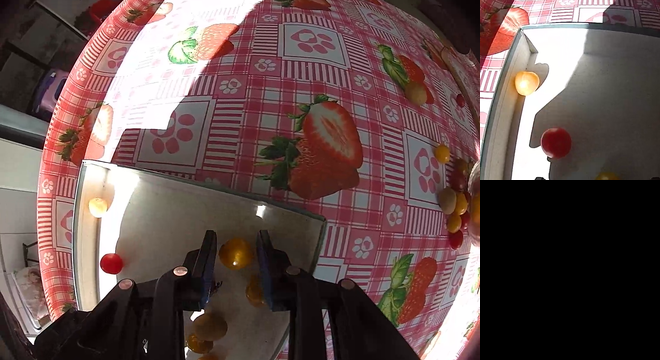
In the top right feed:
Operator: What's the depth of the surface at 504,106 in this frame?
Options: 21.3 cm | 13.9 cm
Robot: 13.9 cm
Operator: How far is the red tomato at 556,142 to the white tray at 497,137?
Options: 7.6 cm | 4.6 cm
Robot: 4.6 cm
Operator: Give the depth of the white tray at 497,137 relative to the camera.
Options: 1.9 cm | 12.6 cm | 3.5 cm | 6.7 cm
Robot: 12.6 cm
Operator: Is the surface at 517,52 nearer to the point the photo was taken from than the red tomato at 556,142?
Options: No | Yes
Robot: No
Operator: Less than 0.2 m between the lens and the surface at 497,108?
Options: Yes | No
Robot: Yes
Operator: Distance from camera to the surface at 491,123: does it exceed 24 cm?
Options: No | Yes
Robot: No
